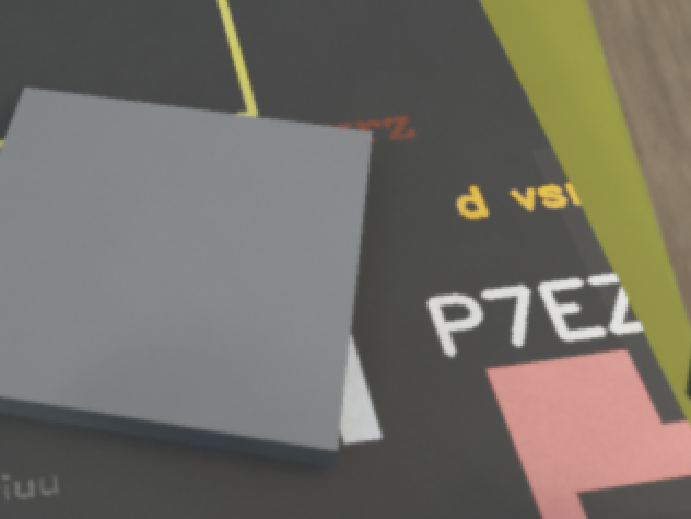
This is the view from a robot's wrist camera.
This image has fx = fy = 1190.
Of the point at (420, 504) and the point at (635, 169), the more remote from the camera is the point at (635, 169).
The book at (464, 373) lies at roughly 17.4 centimeters from the camera.
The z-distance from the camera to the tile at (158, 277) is 17.3 centimeters.
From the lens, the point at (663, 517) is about 16.3 centimeters away.
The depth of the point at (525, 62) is 23.2 centimeters.
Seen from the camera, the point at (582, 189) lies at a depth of 21.3 centimeters.
